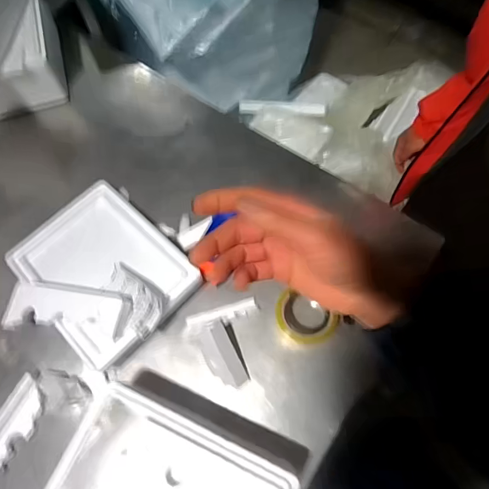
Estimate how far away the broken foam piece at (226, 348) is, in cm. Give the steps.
Edge pixels: (238, 301), (238, 388)
Physical span: about 14.5 cm
Span in pixels = 388 - 301 = 87 px
Focal length: about 390 px
Distance from the camera = focal length * physical span / span in pixels = 390 * 14.5 / 87 = 65.0 cm
